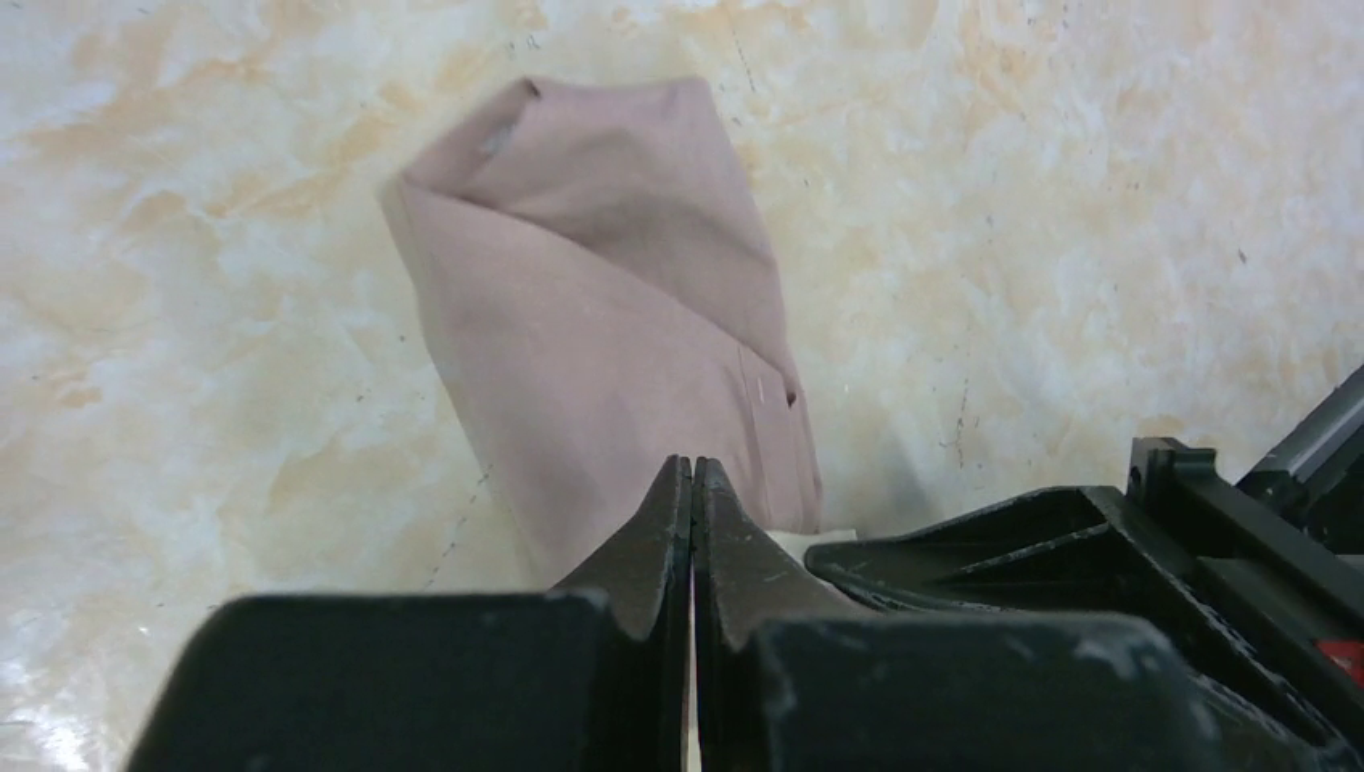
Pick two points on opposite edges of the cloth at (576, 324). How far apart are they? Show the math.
Physical size ≈ 10.5 cm
Edge pixels: (432, 354), (777, 283)
Apparent size = √((777 - 432)² + (354 - 283)²) = 352 px
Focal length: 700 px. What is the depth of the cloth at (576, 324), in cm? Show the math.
Depth = focal length × physical size / apparent size = 700 × 10.5 / 352 = 20.9 cm
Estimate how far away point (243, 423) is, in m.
0.164
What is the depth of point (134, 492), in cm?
15.4
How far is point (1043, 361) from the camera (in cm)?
26.9
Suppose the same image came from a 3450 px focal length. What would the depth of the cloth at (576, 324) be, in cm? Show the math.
Depth = focal length × physical size / apparent size = 3450 × 10.5 / 352 = 102.9 cm
